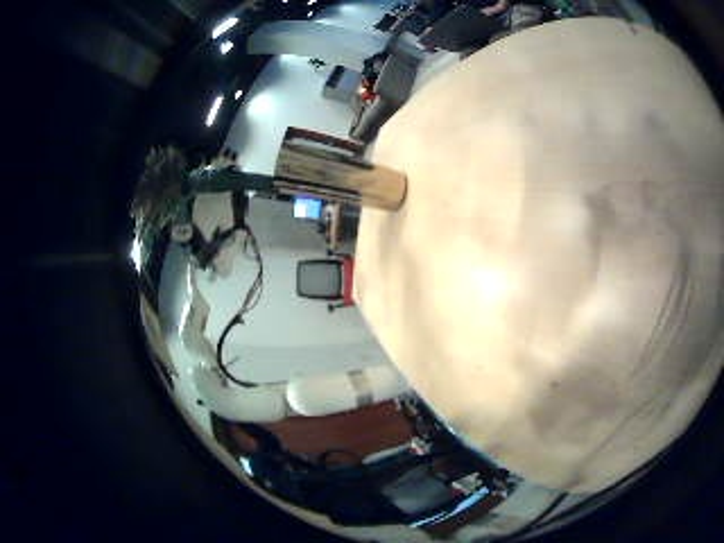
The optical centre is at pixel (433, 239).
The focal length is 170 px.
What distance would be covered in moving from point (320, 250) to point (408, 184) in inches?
97.90

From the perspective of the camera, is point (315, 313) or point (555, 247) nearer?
point (555, 247)

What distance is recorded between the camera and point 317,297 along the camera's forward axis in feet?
5.344

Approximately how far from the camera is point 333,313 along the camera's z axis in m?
1.809

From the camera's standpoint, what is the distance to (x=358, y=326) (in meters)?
1.888

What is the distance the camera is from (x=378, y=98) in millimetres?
2002

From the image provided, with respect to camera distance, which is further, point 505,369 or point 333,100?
point 333,100

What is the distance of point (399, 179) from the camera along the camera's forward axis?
14.61 inches

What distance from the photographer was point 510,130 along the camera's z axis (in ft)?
0.629

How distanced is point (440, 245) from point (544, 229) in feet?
0.529

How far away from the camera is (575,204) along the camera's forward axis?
13.2cm

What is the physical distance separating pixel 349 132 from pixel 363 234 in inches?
143.56

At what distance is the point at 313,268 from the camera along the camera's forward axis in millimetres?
1686

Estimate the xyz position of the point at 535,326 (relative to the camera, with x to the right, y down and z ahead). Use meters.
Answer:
(0.105, 0.092, 0.149)

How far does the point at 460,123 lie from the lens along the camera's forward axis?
266mm

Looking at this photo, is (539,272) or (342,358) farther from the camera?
(342,358)

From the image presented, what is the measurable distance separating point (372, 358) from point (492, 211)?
222.5 centimetres

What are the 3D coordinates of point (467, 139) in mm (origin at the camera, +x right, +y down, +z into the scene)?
(53, -164, 251)

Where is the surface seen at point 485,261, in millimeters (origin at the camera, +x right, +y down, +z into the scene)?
(64, 28, 209)

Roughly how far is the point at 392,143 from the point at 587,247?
56.9 cm

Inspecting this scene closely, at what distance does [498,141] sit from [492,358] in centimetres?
28.7

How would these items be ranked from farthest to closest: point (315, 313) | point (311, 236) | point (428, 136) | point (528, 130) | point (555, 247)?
point (311, 236) → point (315, 313) → point (428, 136) → point (528, 130) → point (555, 247)

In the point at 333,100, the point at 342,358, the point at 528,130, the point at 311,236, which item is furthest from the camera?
the point at 333,100
